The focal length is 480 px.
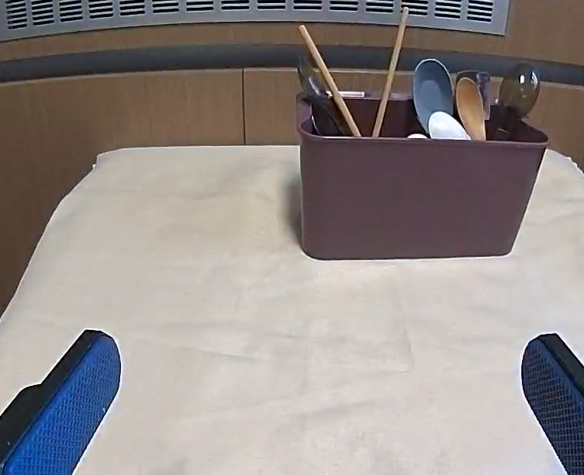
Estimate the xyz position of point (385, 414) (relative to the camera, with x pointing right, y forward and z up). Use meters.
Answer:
(0.051, 0.252, -0.100)

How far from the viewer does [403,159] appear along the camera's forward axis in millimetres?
310

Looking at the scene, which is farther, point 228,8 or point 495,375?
point 228,8

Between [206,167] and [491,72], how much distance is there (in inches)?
13.19

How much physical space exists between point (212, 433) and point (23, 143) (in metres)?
0.467

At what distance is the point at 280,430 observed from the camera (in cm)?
24.5

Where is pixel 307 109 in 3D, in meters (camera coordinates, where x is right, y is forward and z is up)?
(0.011, 0.341, 0.094)

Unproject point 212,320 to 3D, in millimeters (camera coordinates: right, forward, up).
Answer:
(-53, 312, -56)

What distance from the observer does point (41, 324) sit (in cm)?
30.2

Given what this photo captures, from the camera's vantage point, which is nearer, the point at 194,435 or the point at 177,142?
the point at 194,435

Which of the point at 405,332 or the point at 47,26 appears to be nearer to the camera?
the point at 405,332

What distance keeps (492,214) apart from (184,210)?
0.259m

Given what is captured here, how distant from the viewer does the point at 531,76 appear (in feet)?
1.100

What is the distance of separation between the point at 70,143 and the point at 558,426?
22.55 inches

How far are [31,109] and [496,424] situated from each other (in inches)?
22.39

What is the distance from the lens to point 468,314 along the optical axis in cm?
31.3

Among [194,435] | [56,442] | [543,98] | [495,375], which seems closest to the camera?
[56,442]

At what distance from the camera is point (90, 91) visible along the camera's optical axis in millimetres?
495

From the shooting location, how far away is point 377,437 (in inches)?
9.43

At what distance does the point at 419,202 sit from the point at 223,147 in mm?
268

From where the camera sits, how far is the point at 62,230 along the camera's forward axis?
0.394 metres

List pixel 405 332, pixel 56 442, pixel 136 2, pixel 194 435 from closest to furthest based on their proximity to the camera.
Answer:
pixel 56 442
pixel 194 435
pixel 405 332
pixel 136 2

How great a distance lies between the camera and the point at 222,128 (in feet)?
1.717
